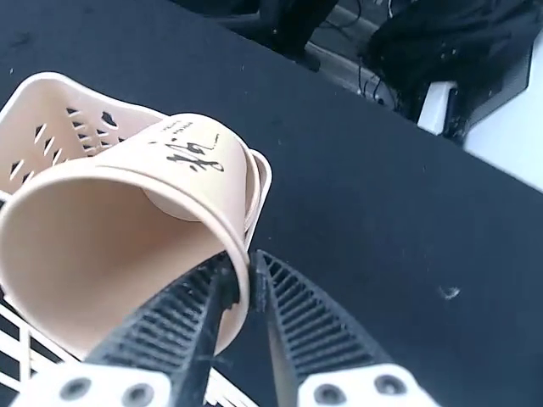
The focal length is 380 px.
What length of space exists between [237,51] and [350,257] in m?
0.25

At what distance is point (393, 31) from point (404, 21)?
0.03 meters

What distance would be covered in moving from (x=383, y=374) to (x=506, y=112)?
2.769 ft

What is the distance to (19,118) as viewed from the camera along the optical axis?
0.690 feet

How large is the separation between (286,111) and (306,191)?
0.09 metres

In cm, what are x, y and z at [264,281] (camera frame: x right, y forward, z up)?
(-0.1, 11.6, -2.5)

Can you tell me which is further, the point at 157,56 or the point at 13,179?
the point at 157,56

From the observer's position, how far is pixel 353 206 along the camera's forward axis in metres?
0.39

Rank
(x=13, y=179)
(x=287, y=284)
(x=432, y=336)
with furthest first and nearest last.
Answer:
(x=432, y=336) → (x=13, y=179) → (x=287, y=284)

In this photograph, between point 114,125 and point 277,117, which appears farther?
point 277,117

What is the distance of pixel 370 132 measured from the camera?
420mm

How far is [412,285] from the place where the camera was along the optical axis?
1.243ft

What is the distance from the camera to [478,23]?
0.79 metres

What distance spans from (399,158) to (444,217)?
0.251 feet

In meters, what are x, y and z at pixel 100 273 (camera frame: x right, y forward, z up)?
(-0.069, 0.162, -0.031)

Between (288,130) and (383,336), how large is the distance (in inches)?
8.75

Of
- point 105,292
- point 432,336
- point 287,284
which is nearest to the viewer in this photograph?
point 287,284

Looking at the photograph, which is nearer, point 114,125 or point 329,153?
point 114,125

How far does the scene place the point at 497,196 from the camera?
1.384 ft

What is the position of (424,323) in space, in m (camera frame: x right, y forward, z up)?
(0.151, 0.370, -0.120)

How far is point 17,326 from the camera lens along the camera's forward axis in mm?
302

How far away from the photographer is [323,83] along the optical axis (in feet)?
1.40

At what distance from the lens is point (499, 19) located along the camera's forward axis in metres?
0.78
